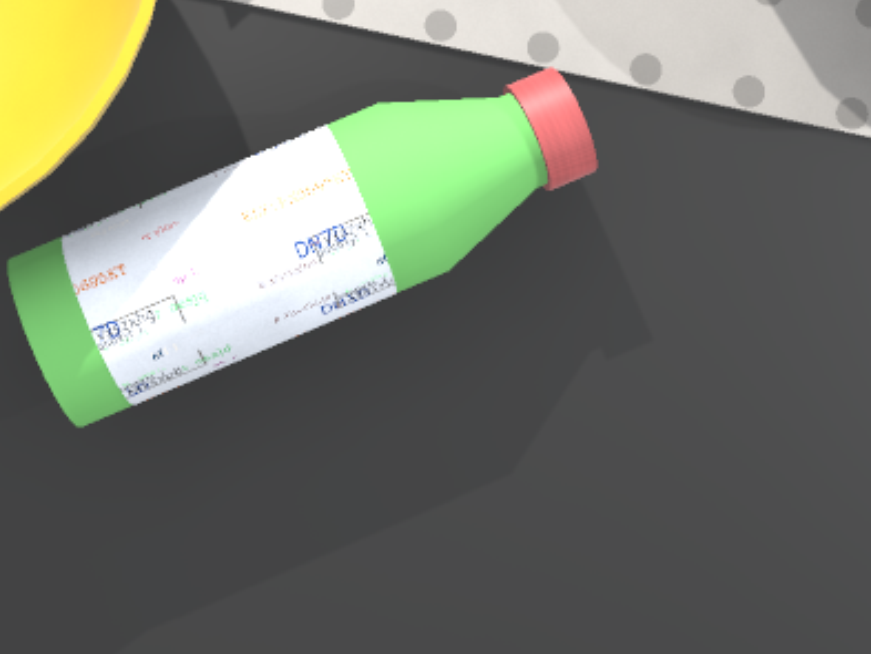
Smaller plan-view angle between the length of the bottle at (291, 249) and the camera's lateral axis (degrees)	23
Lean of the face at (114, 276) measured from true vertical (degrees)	72
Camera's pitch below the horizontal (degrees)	85
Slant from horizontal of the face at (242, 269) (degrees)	9
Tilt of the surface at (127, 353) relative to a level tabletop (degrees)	29
